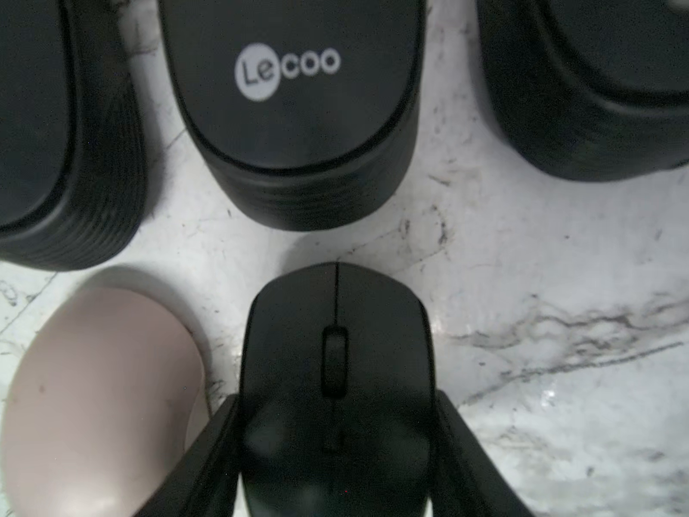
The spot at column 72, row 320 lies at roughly 8 cm from the camera.
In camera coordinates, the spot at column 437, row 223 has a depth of 9 cm.
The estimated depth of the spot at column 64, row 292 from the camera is 10 cm.
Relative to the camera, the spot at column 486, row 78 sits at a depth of 8 cm.
